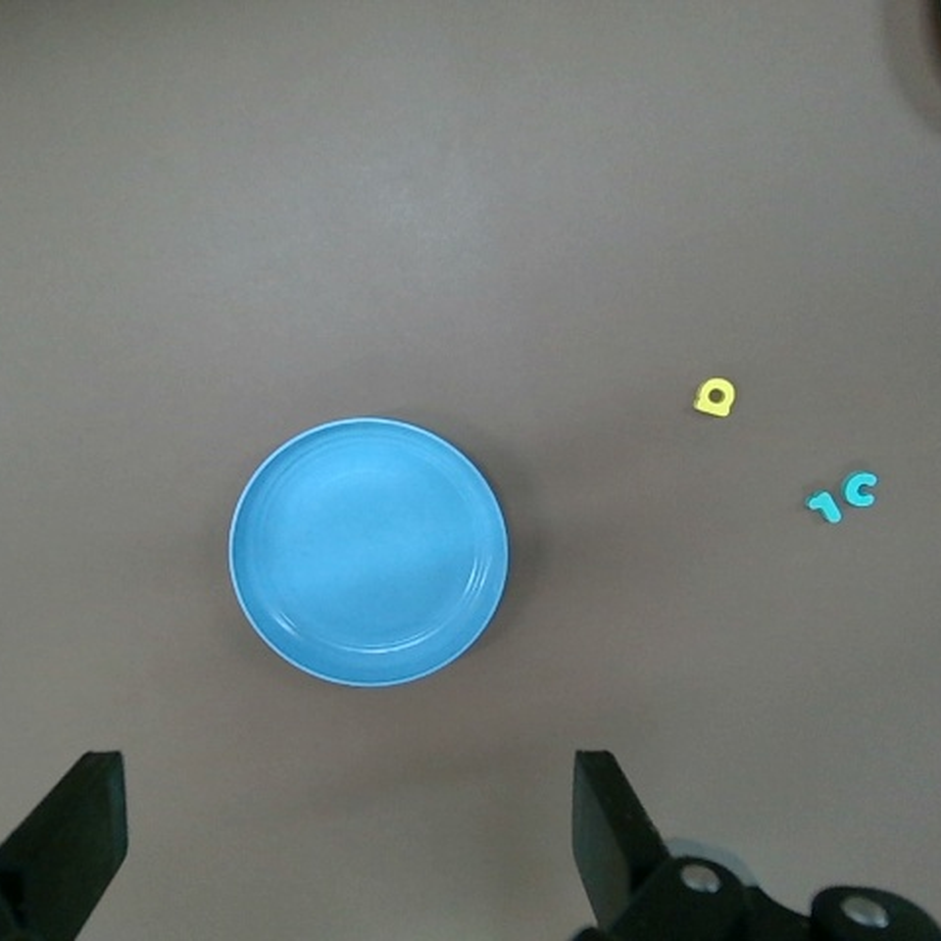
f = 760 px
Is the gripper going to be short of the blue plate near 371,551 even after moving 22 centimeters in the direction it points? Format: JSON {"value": true}
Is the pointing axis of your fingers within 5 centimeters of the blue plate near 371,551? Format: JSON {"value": true}
